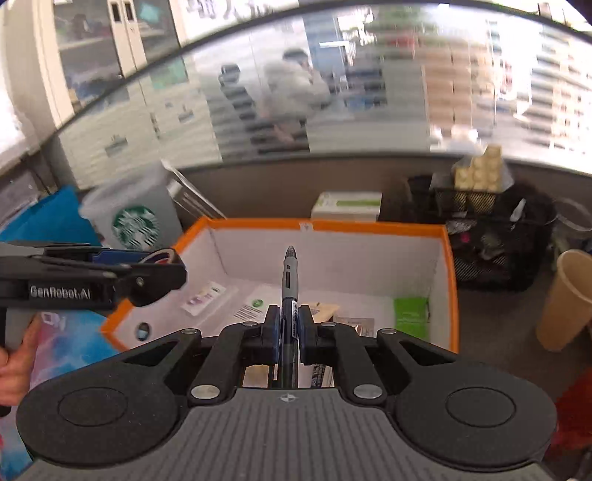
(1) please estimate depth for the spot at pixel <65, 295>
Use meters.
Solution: 0.10
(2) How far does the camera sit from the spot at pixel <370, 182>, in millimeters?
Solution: 371
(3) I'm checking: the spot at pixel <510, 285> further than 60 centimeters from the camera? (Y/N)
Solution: N.
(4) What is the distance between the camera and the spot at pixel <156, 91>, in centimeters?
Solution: 40
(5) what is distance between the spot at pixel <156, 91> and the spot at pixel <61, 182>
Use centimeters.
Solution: 65
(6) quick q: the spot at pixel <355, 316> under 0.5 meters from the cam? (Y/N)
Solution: Y.
